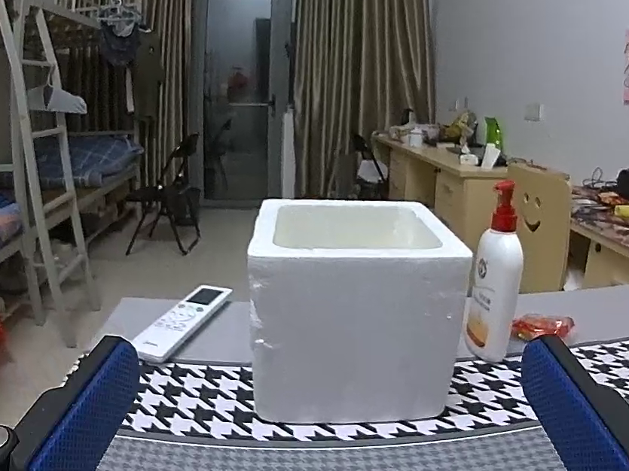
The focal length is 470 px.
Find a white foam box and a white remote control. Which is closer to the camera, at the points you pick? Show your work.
White foam box: pixel (356, 289), depth ≈ 34.2 cm
White remote control: pixel (189, 316), depth ≈ 51.7 cm
Depths: 34.2 < 51.7
Closer to the camera: white foam box
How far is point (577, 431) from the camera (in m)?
0.077
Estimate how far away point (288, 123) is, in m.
3.956
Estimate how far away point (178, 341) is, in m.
0.468
